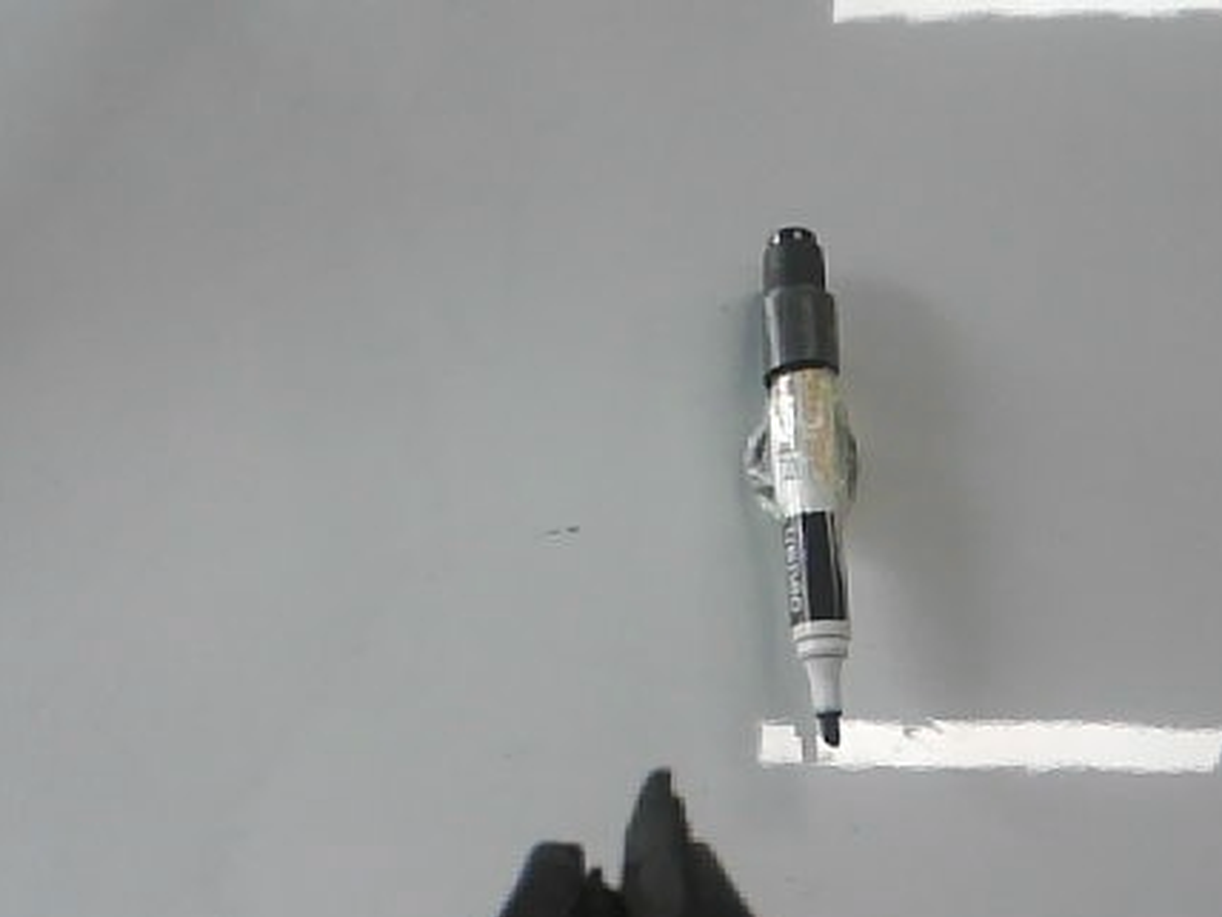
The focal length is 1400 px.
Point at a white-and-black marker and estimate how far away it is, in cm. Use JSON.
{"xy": [800, 455], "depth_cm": 35.3}
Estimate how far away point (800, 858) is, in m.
0.362
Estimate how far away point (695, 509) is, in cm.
37.7
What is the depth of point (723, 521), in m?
0.376
